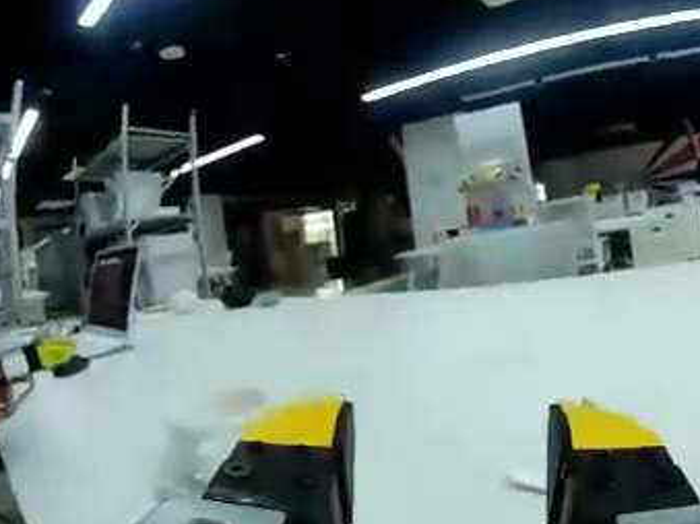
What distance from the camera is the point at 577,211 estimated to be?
2695mm

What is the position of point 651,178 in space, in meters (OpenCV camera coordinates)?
(3.335, -0.871, 3.949)

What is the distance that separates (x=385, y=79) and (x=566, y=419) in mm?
4506

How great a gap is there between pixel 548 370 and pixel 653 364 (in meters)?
0.125

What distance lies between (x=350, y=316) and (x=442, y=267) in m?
0.454

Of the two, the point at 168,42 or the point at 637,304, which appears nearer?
the point at 637,304

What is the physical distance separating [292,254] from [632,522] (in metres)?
5.458

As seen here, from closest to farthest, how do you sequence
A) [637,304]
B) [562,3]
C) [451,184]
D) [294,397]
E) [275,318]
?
[294,397] < [637,304] < [275,318] < [562,3] < [451,184]

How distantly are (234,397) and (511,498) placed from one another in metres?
0.254

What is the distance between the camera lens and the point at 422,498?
280 mm

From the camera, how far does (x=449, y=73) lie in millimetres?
3938

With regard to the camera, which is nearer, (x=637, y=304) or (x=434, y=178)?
(x=637, y=304)

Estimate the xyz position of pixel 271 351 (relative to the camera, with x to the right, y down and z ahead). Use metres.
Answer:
(-0.155, 0.174, 0.823)

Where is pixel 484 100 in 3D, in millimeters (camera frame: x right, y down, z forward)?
(1563, -1932, 4749)

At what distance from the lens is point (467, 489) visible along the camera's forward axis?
0.905 feet

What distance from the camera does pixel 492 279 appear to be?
1.289m

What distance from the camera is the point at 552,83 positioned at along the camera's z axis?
176.66 inches

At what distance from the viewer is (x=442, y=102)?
4960 mm

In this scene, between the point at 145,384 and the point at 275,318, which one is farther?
the point at 275,318

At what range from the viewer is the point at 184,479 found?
30.1 cm

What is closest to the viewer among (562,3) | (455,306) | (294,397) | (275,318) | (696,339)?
(696,339)

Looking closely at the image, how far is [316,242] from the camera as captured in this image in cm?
547.0

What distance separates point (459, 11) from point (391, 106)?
217.2 cm
